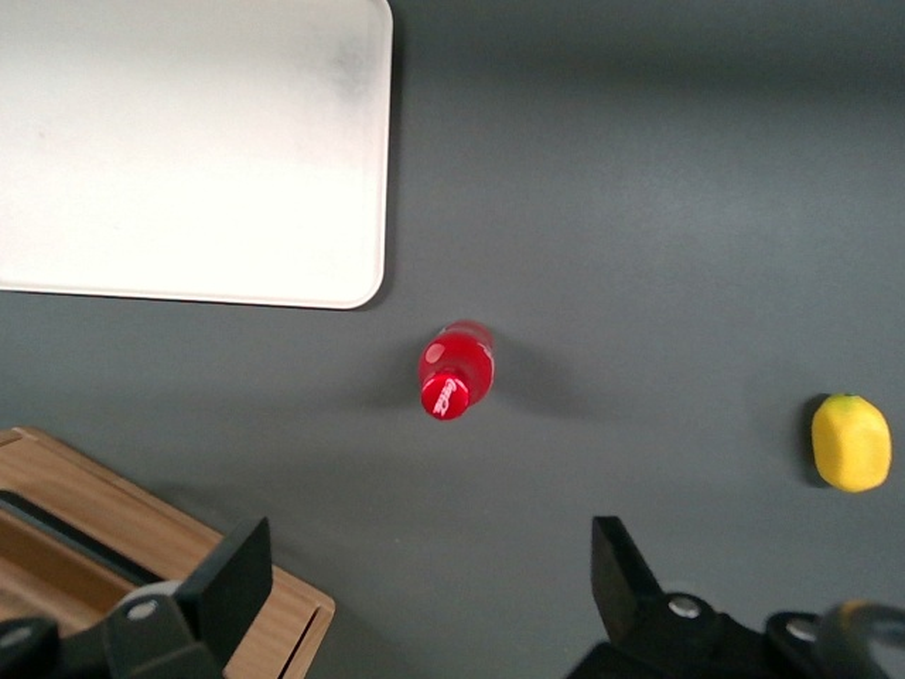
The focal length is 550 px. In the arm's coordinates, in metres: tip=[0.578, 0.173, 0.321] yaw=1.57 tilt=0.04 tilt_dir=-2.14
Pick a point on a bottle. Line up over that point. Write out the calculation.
Bottle: pixel (457, 360)
Where the gripper would land: (453, 409)
Offset right in the picture ≈ 0.002 m
Offset up in the picture ≈ 0.023 m
Picture right, in the arm's axes = (cos(yaw), sin(yaw)) = (cos(1.57), sin(1.57)) = (0.001, 1.000)
Picture up, in the arm's axes = (-sin(yaw), cos(yaw)) = (-1.000, 0.001)
Move = offset right × picture right + offset up × picture up = 0.002 × (0.001, 1.000) + 0.023 × (-1.000, 0.001) = (-0.023, 0.002) m
New position = tip + move = (0.578, 0.173) + (-0.023, 0.002) = (0.555, 0.175) m
Distance to move = √((-0.023)² + 0.002²) = 0.023 m
Already lined up (within 0.02 m)? 0.023 ≥ 0.02, so no
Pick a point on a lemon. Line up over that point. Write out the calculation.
Lemon: pixel (850, 432)
Where the gripper would land: (453, 409)
Offset right in the picture ≈ 0.307 m
Offset up in the picture ≈ -0.055 m
Picture right, in the arm's axes = (cos(yaw), sin(yaw)) = (cos(1.57), sin(1.57)) = (0.001, 1.000)
Picture up, in the arm's axes = (-sin(yaw), cos(yaw)) = (-1.000, 0.001)
Move = offset right × picture right + offset up × picture up = 0.307 × (0.001, 1.000) + (-0.055) × (-1.000, 0.001) = (0.055, 0.307) m
New position = tip + move = (0.578, 0.173) + (0.055, 0.307) = (0.633, 0.480) m
Distance to move = √(0.055² + 0.307²) = 0.312 m
Already lined up (within 0.02 m)? 0.312 ≥ 0.02, so no
